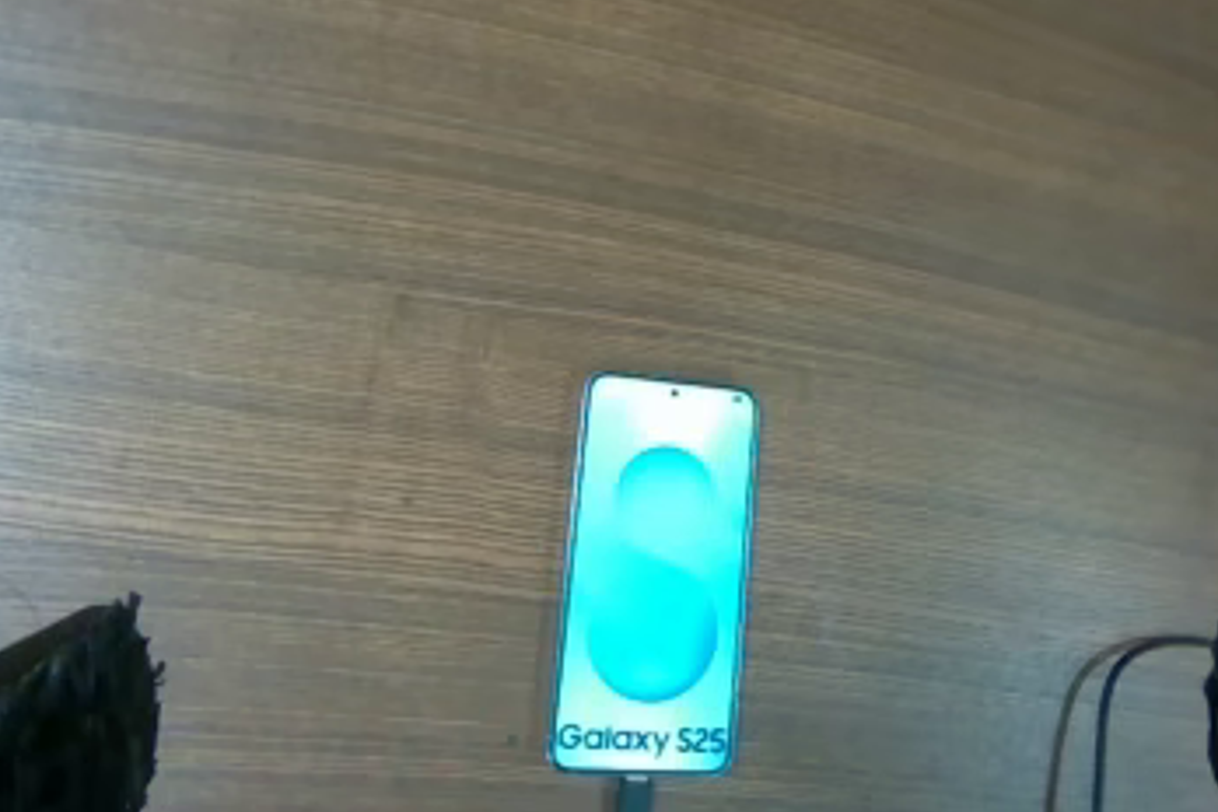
### Width of the phone at (670,432) please. In mm, please.
68 mm.

### longest dimension the phone at (670,432)
In mm, please.
145 mm.

